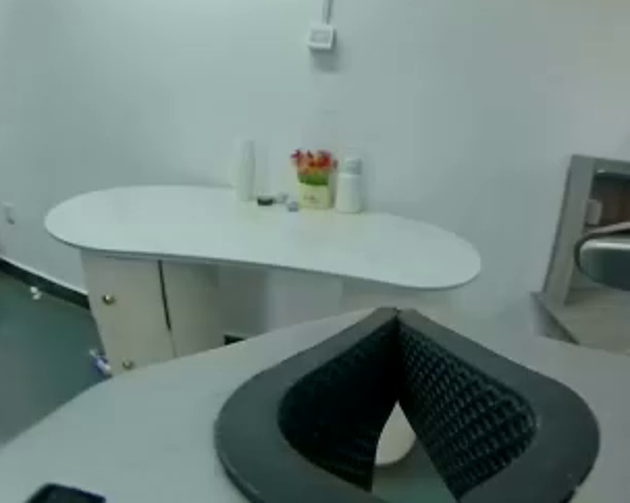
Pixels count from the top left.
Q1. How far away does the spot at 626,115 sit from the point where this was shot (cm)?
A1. Around 79.5 centimetres.

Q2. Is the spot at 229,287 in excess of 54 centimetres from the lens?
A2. Yep.

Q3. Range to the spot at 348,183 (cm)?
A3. Around 98.0 centimetres.

